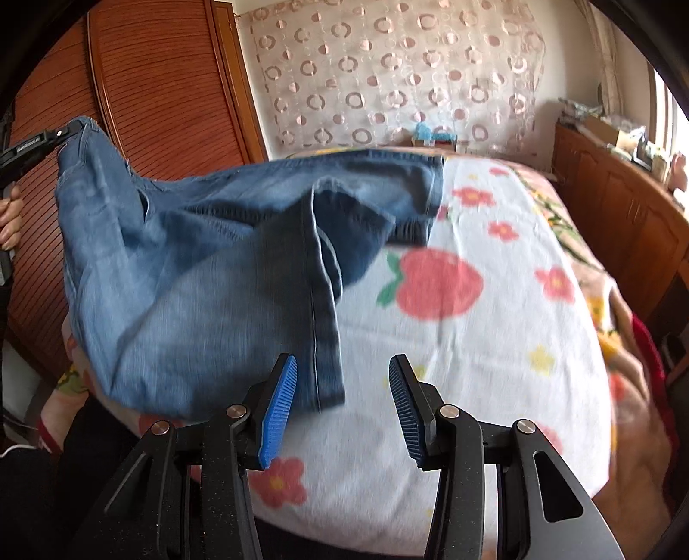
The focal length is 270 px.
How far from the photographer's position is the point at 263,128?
2.007m

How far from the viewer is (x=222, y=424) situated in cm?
6.8

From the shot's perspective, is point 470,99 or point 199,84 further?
point 470,99

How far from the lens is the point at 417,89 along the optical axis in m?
1.454

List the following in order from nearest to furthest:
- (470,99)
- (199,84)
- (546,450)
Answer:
(546,450)
(199,84)
(470,99)

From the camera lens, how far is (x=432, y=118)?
157.5 centimetres

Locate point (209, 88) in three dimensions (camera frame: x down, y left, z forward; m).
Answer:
(-1.010, 0.607, 0.894)

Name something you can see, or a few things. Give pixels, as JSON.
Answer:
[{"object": "bed", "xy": [495, 353]}, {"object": "freed trouser leg", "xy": [319, 276]}]

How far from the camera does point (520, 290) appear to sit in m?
0.170

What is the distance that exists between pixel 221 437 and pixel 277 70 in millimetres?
2471

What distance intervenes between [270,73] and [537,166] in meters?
2.219

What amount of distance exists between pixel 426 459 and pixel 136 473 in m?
0.082

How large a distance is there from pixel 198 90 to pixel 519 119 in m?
1.992

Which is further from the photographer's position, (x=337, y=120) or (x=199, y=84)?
(x=337, y=120)

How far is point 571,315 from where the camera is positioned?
0.146 m

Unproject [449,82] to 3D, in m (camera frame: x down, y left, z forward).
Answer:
(-1.532, -0.781, 1.327)

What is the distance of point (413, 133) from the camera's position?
1.699 meters

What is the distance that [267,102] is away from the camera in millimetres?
1819
